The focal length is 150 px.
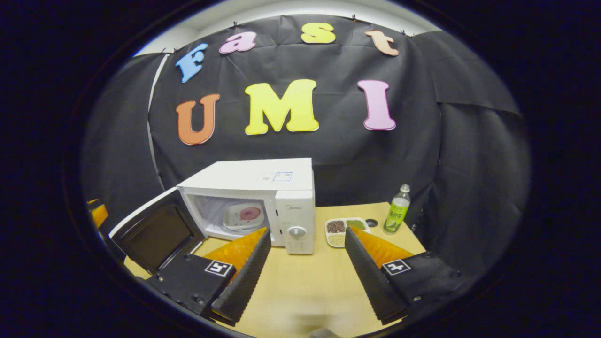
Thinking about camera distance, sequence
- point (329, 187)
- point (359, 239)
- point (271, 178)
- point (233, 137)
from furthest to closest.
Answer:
point (329, 187) > point (233, 137) > point (271, 178) > point (359, 239)

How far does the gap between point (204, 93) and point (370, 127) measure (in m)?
0.892

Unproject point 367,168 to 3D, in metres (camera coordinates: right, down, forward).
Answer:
(0.341, -0.026, 0.723)

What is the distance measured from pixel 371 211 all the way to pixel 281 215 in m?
0.450

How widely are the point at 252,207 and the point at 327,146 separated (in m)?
0.461

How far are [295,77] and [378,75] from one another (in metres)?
0.439

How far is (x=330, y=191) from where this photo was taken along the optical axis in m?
0.783

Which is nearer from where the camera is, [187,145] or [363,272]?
[363,272]

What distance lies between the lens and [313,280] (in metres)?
0.301

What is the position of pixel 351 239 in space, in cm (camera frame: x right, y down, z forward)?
(4.5, 6.8, 11.7)

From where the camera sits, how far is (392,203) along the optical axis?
0.414 meters

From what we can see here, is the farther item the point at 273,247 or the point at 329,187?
the point at 329,187

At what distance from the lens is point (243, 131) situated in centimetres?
66.7

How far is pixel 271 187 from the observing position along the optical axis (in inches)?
13.50

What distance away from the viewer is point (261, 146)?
71.3 centimetres

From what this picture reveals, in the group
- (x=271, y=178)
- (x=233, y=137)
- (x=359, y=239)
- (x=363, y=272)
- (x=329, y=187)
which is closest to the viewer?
(x=363, y=272)

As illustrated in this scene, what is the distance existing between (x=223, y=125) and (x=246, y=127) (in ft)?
0.432

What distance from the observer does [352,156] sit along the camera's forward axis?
2.328 feet

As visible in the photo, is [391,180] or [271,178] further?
[391,180]

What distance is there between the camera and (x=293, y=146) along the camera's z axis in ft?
2.349

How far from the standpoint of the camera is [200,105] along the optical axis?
59.2cm

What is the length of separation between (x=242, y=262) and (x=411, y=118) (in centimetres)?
91.7

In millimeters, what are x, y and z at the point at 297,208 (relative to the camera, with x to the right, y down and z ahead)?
(-10, 87, 314)
